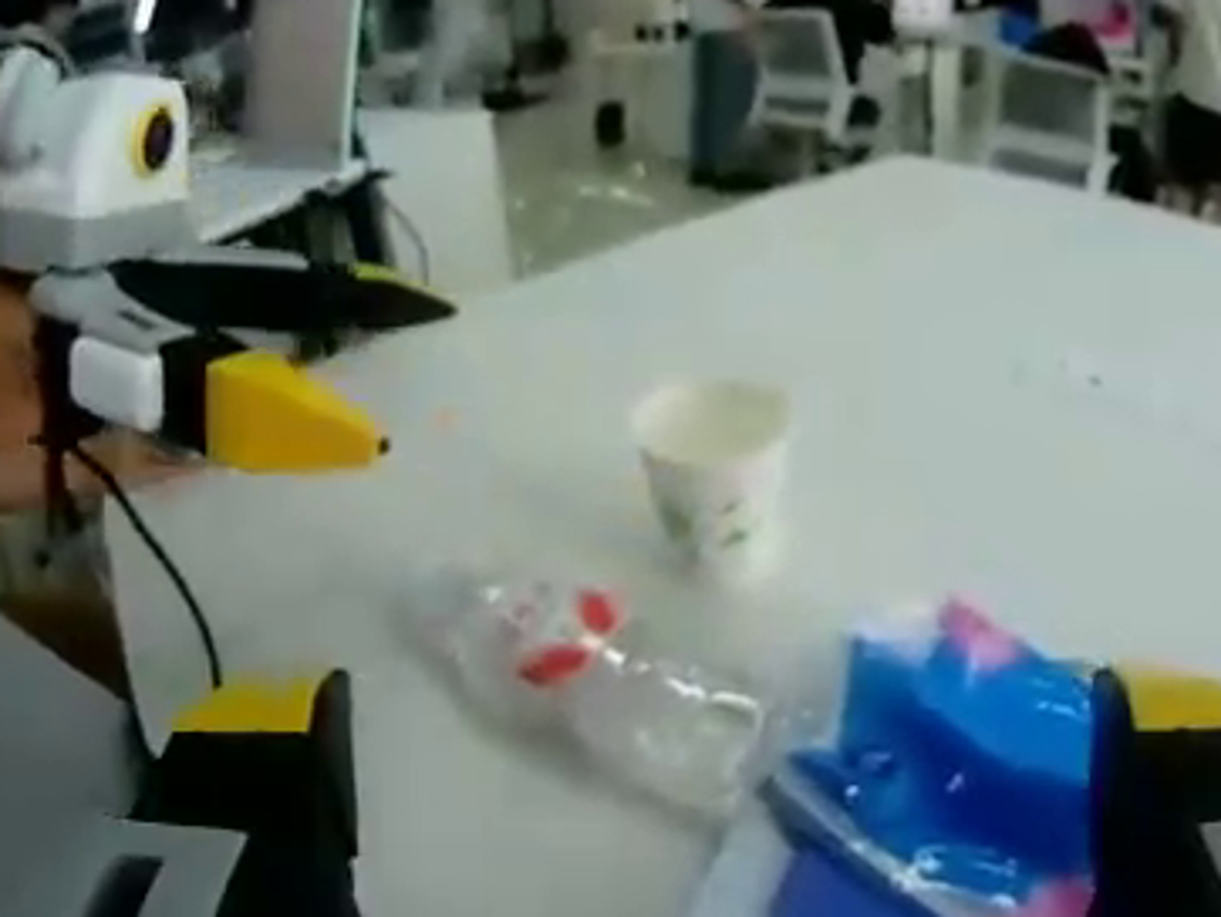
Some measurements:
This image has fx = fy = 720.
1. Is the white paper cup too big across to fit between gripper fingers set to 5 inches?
No
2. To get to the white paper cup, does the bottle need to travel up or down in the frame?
Up
